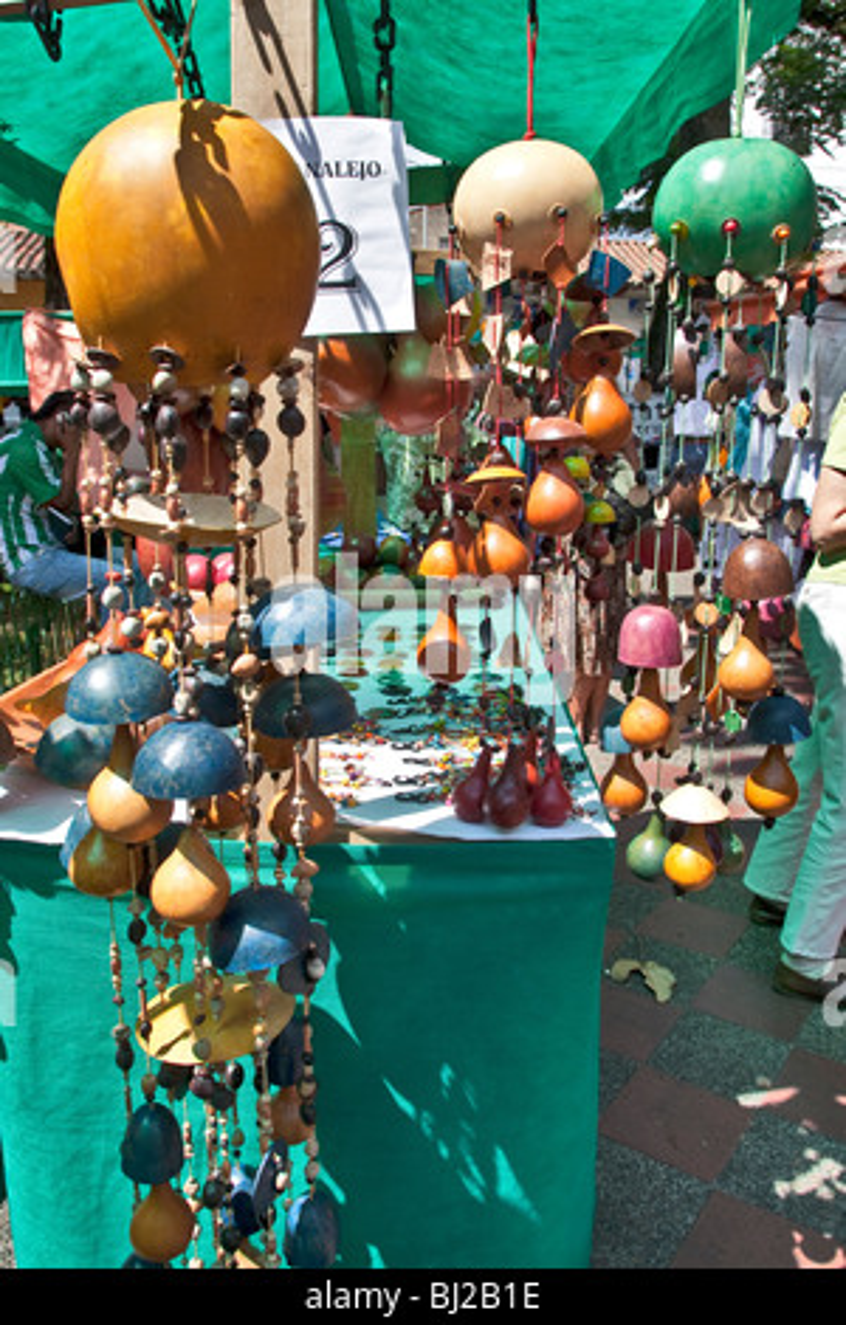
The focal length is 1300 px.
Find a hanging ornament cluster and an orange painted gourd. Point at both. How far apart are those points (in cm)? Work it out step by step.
Hanging ornament cluster: pixel (198, 686), depth ≈ 121.9 cm
Orange painted gourd: pixel (190, 241), depth ≈ 109.9 cm
Difference in the image plane ≈ 38.0 cm
Depth difference = 121.9 − 109.9 = 12.0 cm
Straight-line distance = √(difference in the image plane² + depth difference²) = √(38.0² + 12.0²) = 39.8 cm
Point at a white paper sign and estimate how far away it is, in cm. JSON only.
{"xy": [356, 221], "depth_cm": 150.3}
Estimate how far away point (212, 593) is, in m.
1.902
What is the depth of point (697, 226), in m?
1.632
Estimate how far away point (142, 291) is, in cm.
110.7
